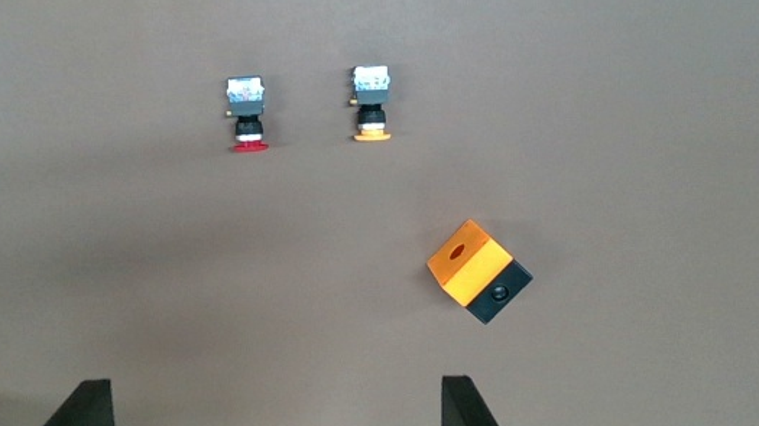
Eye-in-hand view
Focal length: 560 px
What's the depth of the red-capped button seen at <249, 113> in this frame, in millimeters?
576 mm.
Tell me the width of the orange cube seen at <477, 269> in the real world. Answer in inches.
3.7 in, roughly.
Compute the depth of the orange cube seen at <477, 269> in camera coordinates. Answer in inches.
That's 22.4 in.
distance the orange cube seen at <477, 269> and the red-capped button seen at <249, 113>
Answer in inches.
Roughly 11.1 in.
